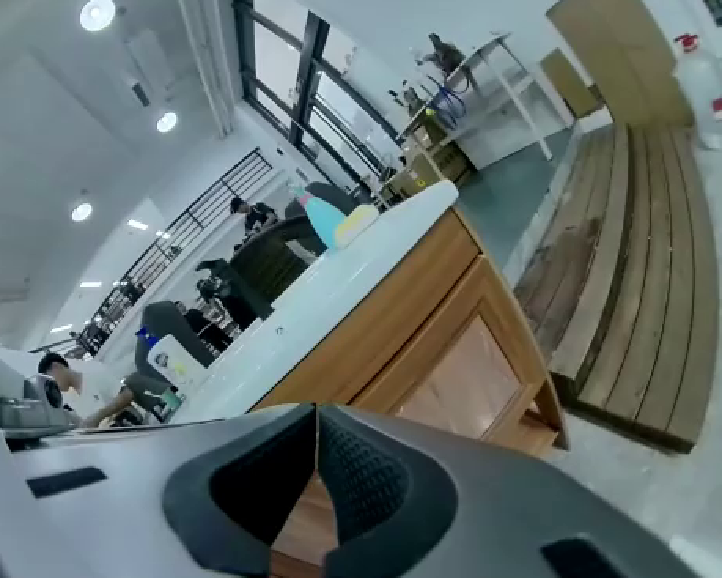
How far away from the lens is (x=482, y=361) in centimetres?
31.3

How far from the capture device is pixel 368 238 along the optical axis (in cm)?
35.6

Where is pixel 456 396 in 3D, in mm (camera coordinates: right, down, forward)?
(132, 143, 301)

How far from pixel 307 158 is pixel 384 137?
2522mm

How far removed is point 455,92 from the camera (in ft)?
3.953

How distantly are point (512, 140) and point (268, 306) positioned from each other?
2247 mm

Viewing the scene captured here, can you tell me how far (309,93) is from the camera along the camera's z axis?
3222mm

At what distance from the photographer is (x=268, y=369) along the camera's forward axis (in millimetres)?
212

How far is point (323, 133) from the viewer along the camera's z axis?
3.959 m

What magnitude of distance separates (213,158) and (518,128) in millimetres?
6308

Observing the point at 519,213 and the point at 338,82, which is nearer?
the point at 519,213

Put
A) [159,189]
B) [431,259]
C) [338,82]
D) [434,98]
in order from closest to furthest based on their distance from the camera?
[431,259], [434,98], [338,82], [159,189]

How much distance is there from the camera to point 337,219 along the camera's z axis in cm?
51.6

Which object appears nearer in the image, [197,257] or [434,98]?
[434,98]

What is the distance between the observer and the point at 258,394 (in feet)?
0.684

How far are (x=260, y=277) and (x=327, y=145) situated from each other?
433.4 centimetres

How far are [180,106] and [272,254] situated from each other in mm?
5985

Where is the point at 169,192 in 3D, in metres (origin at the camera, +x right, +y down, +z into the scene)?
(-4.707, -2.461, 4.525)

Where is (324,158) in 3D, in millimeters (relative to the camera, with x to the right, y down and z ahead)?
(-699, -2763, 4604)

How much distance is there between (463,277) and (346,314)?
15.4 centimetres

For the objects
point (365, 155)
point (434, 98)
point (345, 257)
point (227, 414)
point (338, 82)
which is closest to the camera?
point (227, 414)

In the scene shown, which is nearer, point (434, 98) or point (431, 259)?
point (431, 259)

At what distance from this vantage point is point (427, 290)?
0.270 m
